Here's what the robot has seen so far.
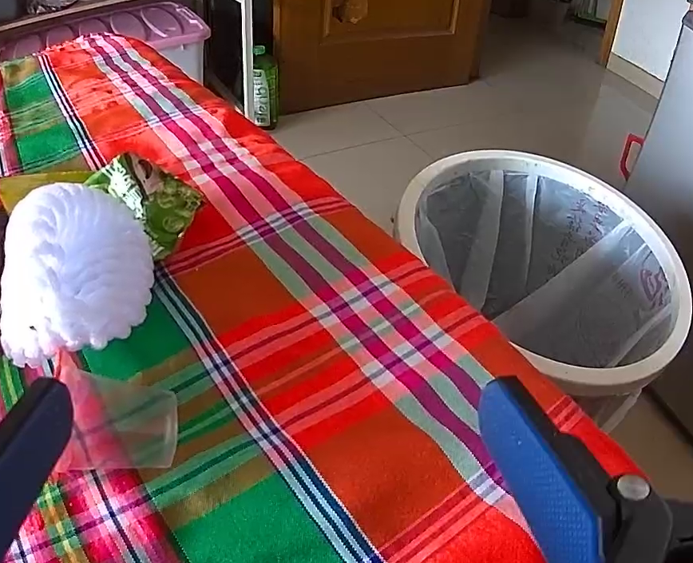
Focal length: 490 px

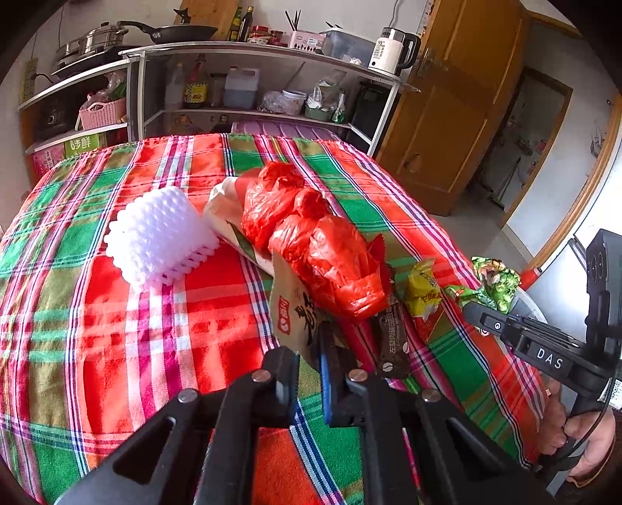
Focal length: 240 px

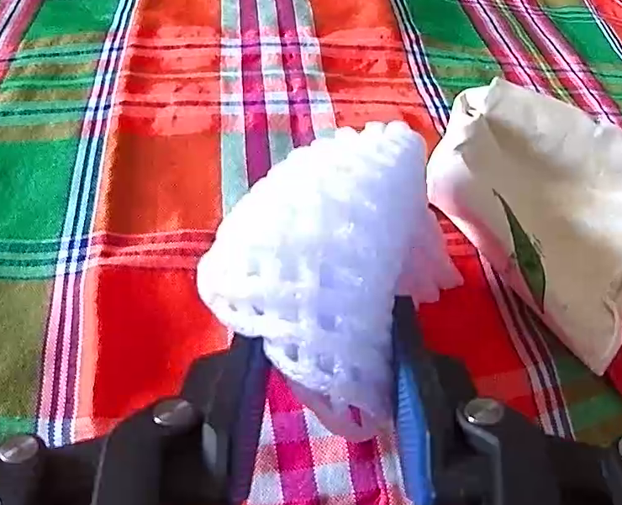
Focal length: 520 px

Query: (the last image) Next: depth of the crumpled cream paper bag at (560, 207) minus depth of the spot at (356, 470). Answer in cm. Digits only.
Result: 3.7
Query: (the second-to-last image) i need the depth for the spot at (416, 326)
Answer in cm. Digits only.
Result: 16.4
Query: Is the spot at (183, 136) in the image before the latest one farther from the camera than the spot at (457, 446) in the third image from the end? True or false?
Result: true
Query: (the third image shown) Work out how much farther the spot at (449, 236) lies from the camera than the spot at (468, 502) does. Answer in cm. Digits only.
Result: 9.6
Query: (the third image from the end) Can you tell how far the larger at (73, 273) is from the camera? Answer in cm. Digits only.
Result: 13.8
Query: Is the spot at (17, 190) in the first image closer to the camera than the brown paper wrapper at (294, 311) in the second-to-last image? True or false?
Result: false
